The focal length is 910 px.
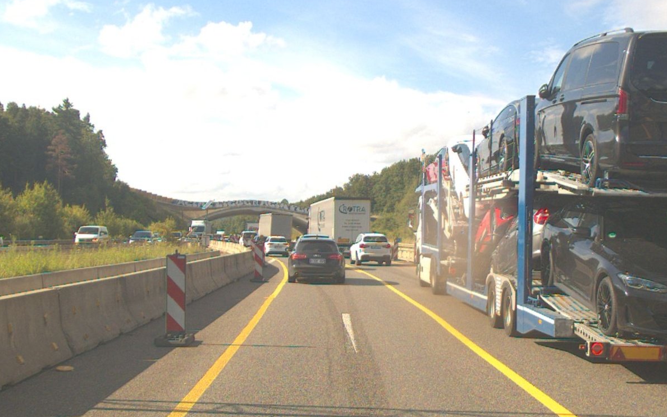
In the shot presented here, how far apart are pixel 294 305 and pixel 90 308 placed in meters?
7.70

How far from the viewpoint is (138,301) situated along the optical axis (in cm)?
1537

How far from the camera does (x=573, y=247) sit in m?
12.0

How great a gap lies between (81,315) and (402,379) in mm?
4682

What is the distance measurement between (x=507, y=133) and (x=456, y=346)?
16.9 feet

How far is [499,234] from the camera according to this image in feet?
58.5

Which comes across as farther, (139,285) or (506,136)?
(506,136)

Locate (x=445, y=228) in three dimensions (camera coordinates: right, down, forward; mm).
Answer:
(2869, 478, 23126)

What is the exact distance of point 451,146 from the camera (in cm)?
2419

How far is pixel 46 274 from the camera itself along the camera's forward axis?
1509 cm

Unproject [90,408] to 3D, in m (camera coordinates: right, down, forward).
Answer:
(-2.13, 1.67, 7.94)

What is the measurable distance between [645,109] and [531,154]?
3093mm

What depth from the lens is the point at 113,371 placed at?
33.2 ft

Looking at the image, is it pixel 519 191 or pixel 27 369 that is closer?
pixel 27 369

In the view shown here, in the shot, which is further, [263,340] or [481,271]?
[481,271]

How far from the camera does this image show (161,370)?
10250mm

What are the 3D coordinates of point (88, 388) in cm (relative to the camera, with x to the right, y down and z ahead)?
(-241, 170, 897)

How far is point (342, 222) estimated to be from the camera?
6239 centimetres

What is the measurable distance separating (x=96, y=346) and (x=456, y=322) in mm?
6779

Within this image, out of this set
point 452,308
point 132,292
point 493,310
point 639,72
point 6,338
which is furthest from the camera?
point 452,308

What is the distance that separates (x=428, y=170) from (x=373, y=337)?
13413 mm

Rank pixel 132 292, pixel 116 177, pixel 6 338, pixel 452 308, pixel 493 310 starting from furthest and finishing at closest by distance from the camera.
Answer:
pixel 452 308 → pixel 493 310 → pixel 132 292 → pixel 116 177 → pixel 6 338

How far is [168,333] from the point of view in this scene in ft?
41.7
